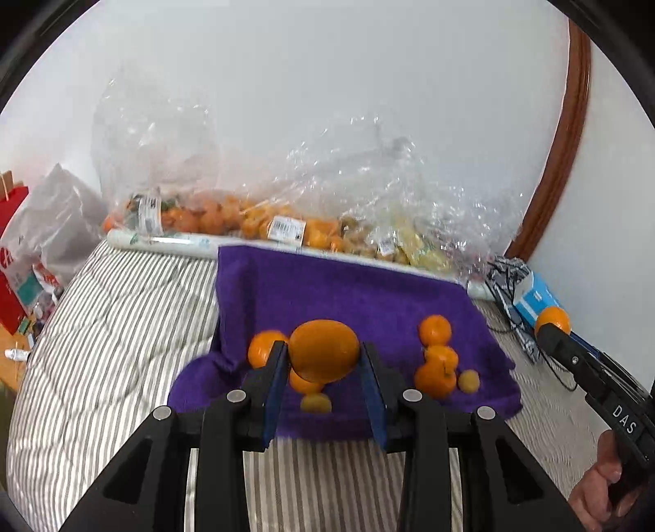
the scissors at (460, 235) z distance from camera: Not found.
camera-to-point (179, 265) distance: 303 mm.
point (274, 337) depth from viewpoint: 214 mm.
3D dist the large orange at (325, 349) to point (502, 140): 606 mm.
